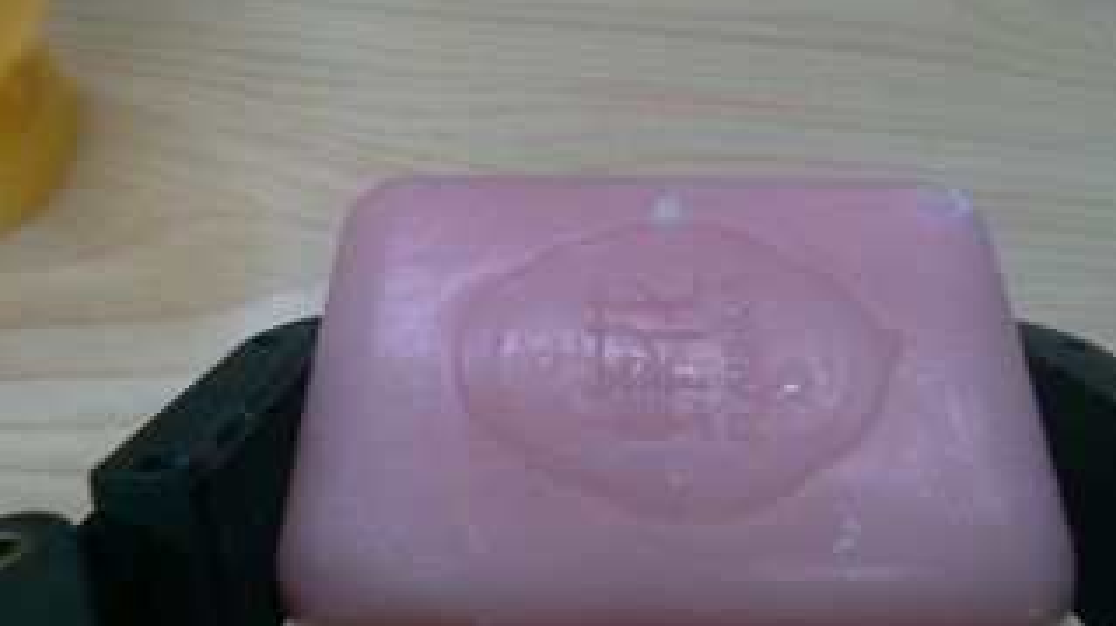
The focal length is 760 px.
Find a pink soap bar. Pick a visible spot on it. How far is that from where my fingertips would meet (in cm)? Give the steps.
Where the fingertips would meet: pixel (653, 372), depth: about 11.2 cm
Pink soap bar: pixel (673, 445), depth: about 7.2 cm
Forward = object depth - fingertip depth = 7.2 - 11.2 = -4.0 cm
Right of the fingertips: about -0.1 cm
Down from the fingertips: about 0.5 cm
Total distance = sqrt(forward^2 + right^2 + down^2) = sqrt((-4.0)^2 + (-0.1)^2 + 0.5^2) = 4.0 cm
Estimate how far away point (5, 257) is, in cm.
15.0
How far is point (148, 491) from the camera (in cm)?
6.2
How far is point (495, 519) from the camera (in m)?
0.070
